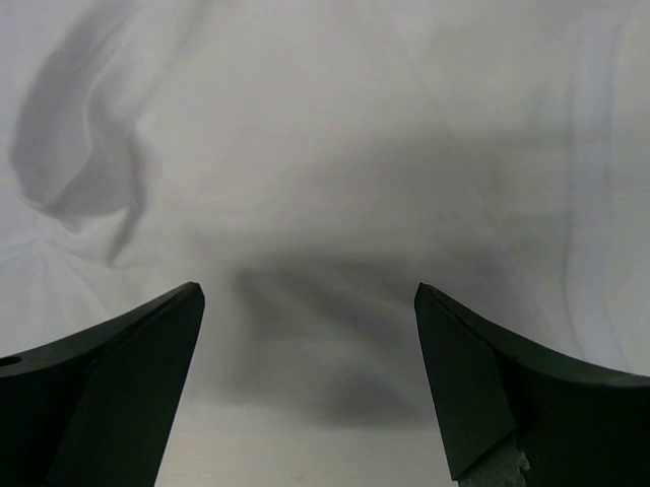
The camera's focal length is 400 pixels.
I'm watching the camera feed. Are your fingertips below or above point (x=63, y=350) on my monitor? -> Above
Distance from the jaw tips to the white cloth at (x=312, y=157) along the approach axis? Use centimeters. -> 4.7 centimeters
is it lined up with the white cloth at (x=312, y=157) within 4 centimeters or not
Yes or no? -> Yes
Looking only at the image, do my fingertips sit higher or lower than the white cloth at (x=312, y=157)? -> Lower
